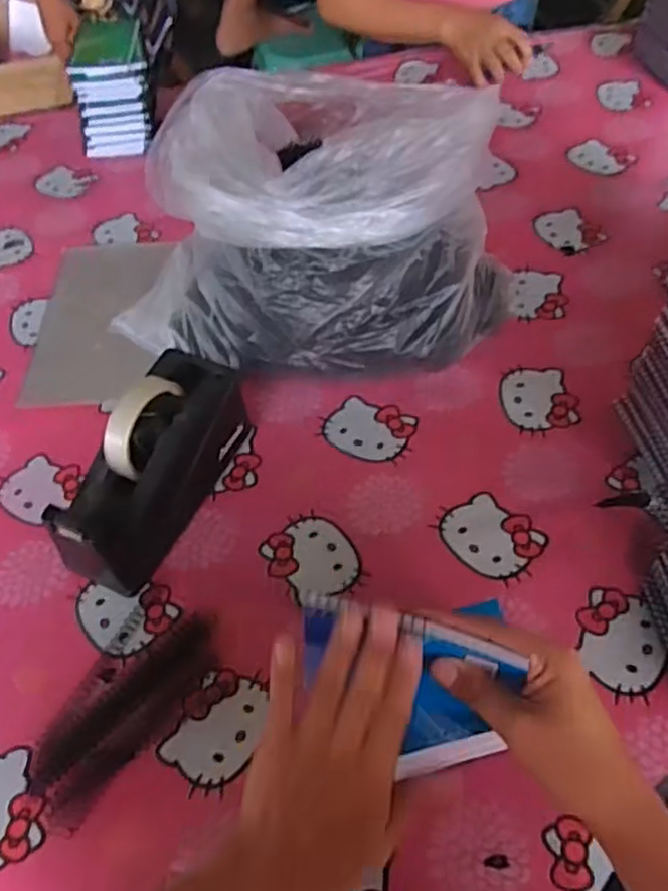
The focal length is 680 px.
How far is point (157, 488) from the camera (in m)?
0.560
